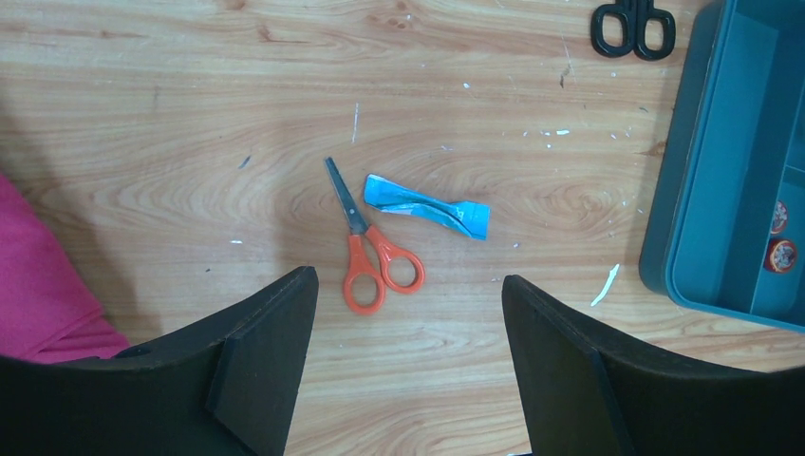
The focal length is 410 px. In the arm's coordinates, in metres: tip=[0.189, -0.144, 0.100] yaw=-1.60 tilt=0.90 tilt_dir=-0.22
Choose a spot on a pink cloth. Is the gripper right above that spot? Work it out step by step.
Pink cloth: pixel (57, 330)
Spot straight below the gripper: (372, 263)
Error right in the picture: about -0.135 m
Error up in the picture: about -0.025 m
Picture right, in the arm's axes = (cos(yaw), sin(yaw)) = (cos(-1.60), sin(-1.60)) = (-0.029, -1.000)
Picture up, in the arm's axes = (-sin(yaw), cos(yaw)) = (1.000, -0.029)
Move = error right * picture right + error up * picture up = -0.135 * (-0.029, -1.000) + (-0.025) * (1.000, -0.029) = (-0.021, 0.136) m
Goal = tip + move = (0.189, -0.144) + (-0.021, 0.136) = (0.168, -0.008) m
Distance to move = sqrt((-0.021)^2 + 0.136^2) = 0.138 m
Lined up (within 0.02 m)? 0.138 >= 0.02, so no
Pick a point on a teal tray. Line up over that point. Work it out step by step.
Teal tray: pixel (733, 163)
Spot straight below the gripper: (372, 263)
Error right in the picture: about 0.259 m
Error up in the picture: about 0.073 m
Picture right, in the arm's axes = (cos(yaw), sin(yaw)) = (cos(-1.60), sin(-1.60)) = (-0.029, -1.000)
Picture up, in the arm's axes = (-sin(yaw), cos(yaw)) = (1.000, -0.029)
Move = error right * picture right + error up * picture up = 0.259 * (-0.029, -1.000) + 0.073 * (1.000, -0.029) = (0.065, -0.261) m
Goal = tip + move = (0.189, -0.144) + (0.065, -0.261) = (0.254, -0.405) m
Distance to move = sqrt(0.065^2 + (-0.261)^2) = 0.269 m
Already lined up (within 0.02 m)? 0.269 >= 0.02, so no
